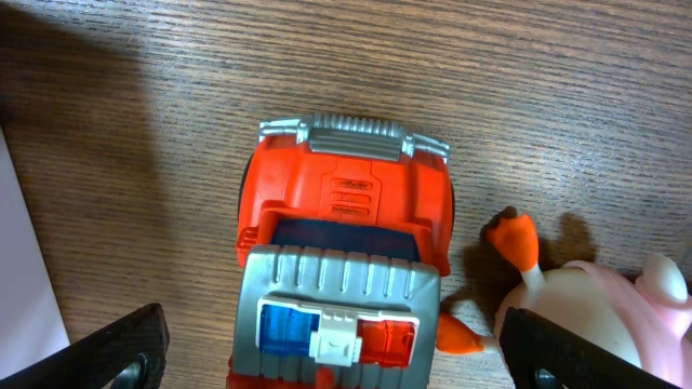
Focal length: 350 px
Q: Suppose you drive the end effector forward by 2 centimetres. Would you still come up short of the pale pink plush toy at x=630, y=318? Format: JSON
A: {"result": false}
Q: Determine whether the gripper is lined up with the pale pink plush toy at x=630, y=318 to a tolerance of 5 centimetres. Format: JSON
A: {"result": false}
